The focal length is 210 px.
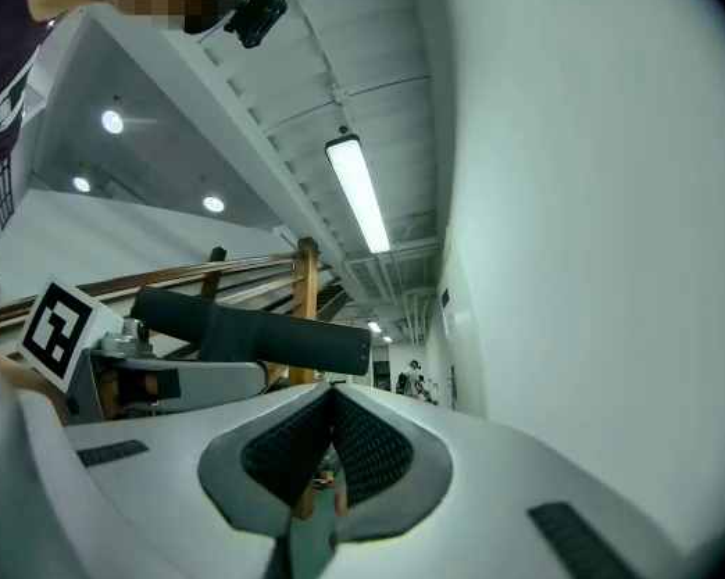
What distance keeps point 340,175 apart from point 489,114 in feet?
2.86

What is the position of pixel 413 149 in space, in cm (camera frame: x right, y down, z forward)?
(41.2, -105.3, 139.3)

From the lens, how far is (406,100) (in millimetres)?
1045

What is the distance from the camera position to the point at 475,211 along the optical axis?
1.03 meters

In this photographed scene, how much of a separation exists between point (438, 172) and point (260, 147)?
1.36m

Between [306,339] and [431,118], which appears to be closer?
[306,339]

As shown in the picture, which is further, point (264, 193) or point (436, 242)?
point (436, 242)

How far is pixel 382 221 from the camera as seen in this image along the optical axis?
1670mm

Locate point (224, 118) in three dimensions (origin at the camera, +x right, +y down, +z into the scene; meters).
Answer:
(-0.765, -0.978, 0.813)

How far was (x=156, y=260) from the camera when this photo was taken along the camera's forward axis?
154.1 centimetres

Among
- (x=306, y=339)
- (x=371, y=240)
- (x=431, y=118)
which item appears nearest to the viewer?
(x=306, y=339)

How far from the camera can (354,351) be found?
195mm

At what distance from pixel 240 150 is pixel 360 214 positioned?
0.96m

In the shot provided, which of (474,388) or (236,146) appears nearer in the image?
(236,146)

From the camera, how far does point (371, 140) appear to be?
4.305 feet

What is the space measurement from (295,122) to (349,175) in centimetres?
54.9

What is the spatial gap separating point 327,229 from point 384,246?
62.8 centimetres

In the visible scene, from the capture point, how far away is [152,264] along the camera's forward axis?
149.1cm

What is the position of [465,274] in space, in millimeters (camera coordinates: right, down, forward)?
(724, -99, 1411)

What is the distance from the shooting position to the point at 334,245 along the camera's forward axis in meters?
2.27

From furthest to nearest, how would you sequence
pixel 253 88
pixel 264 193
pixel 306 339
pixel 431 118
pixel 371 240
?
pixel 371 240 > pixel 264 193 > pixel 431 118 > pixel 253 88 > pixel 306 339

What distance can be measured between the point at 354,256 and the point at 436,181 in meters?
1.42

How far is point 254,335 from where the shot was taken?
17.3 centimetres
